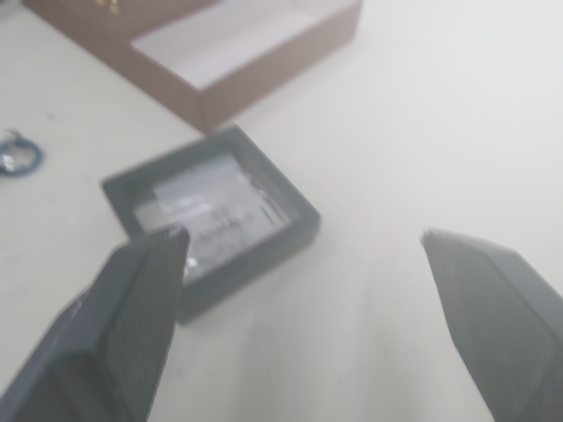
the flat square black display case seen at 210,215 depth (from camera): 15.4cm
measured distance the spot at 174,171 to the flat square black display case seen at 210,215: 2.9cm
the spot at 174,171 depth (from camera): 16.2cm
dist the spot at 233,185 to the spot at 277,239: 4.2cm
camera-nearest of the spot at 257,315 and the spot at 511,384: the spot at 511,384
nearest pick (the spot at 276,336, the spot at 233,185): the spot at 276,336
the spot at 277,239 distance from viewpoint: 13.7cm
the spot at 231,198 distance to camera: 16.0cm
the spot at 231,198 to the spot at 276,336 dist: 6.5cm
